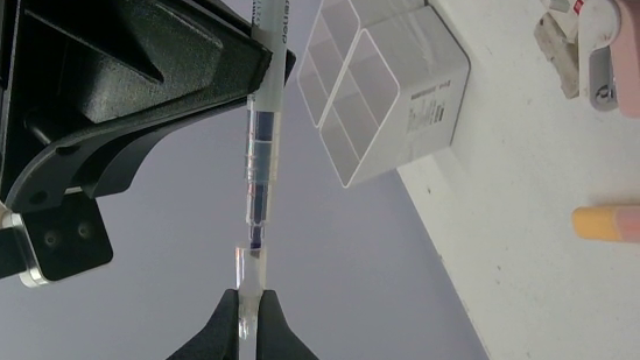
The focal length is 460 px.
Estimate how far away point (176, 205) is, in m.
0.930
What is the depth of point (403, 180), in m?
0.801
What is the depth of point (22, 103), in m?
0.154
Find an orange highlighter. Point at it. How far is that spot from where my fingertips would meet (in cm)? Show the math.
Where the fingertips would meet: at (248, 317), depth: about 14.8 cm
Orange highlighter: at (614, 224), depth: about 28.1 cm
Ahead = object depth - fingertip depth = 28.1 - 14.8 = 13.3 cm
Right of the fingertips: about 22.2 cm
Down from the fingertips: about -3.6 cm
Distance = sqrt(ahead^2 + right^2 + down^2) = sqrt(13.3^2 + 22.2^2 + (-3.6)^2) = 26.1 cm
